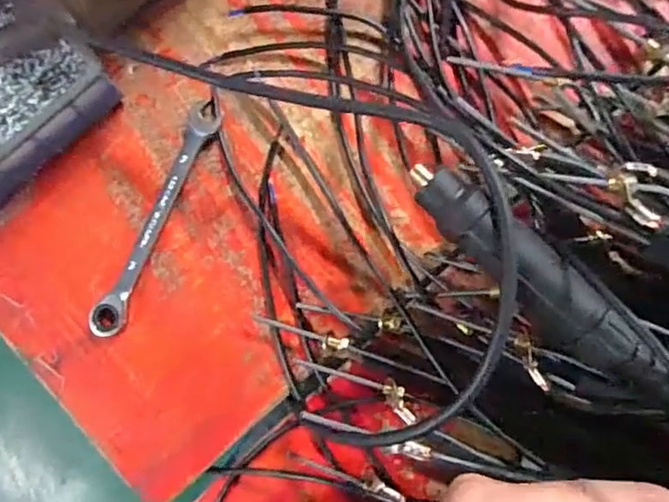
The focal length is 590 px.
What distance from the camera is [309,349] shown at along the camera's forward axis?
0.350 metres

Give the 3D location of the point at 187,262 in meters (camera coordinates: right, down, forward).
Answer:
(-0.091, 0.007, 0.358)

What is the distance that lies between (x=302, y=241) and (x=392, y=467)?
143mm

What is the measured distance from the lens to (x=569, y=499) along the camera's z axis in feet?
0.817

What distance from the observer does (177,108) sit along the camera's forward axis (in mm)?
364

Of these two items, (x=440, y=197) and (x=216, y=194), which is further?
(x=216, y=194)

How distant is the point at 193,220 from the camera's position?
359 mm

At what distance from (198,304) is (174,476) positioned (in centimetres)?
10.5

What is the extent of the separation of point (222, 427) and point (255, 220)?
0.128 meters

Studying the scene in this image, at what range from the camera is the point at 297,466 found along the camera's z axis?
35.2 centimetres

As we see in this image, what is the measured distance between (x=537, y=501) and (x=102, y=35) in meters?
0.325

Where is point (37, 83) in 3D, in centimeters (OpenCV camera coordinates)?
(-17.9, -10.1, 34.8)

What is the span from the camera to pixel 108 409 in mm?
354

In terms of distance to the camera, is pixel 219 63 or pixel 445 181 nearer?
pixel 445 181

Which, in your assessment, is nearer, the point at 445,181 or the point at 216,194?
the point at 445,181

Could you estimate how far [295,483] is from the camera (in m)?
0.356

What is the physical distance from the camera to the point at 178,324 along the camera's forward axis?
0.356m

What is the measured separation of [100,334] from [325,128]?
0.608 feet

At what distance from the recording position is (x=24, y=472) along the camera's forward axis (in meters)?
1.107

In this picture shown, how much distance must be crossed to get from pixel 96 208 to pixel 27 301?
0.236ft

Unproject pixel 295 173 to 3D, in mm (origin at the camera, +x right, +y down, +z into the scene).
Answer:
(-25, -47, 359)
